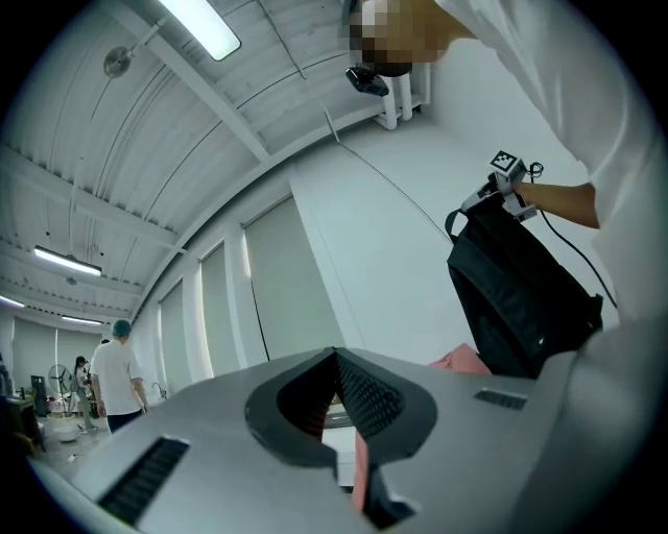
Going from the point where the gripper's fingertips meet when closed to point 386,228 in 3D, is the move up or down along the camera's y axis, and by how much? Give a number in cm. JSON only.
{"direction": "up", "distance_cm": 29.3}

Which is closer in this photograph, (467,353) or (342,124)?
(467,353)

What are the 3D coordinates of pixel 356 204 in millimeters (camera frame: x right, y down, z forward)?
(176, -441, 1082)

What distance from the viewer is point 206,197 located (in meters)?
1.490

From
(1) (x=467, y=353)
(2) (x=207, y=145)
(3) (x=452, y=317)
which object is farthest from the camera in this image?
(2) (x=207, y=145)

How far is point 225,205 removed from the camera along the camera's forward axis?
1.645 m

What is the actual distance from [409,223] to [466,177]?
63.3 centimetres

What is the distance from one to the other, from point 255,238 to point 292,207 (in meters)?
0.537

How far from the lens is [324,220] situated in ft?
3.703

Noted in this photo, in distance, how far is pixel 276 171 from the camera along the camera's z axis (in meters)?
1.484

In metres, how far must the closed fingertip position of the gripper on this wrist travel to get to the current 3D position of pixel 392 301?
0.823

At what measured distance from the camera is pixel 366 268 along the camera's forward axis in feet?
3.092

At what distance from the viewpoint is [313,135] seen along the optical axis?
119.4 cm

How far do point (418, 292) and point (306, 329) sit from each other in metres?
0.850

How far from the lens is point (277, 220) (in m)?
1.560

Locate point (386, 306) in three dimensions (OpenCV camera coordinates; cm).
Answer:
(31.0, 22.8, 84.9)

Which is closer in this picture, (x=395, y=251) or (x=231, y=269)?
(x=395, y=251)

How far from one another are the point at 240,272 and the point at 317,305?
0.837 meters

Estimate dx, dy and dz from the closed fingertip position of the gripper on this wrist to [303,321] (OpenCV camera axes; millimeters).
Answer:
(-237, 392, 1090)

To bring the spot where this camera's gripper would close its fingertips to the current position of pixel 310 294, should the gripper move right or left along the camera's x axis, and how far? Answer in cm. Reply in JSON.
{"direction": "left", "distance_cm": 17.9}

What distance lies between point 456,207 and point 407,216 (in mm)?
354

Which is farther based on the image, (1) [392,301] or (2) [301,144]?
(2) [301,144]

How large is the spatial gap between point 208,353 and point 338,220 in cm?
209.3

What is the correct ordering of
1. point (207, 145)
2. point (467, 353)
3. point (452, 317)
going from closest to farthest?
point (467, 353)
point (452, 317)
point (207, 145)

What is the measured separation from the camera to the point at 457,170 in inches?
35.39

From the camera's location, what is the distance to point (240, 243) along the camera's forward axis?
61.37 inches

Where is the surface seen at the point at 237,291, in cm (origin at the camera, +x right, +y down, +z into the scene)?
(-84.3, 22.8, 127.1)
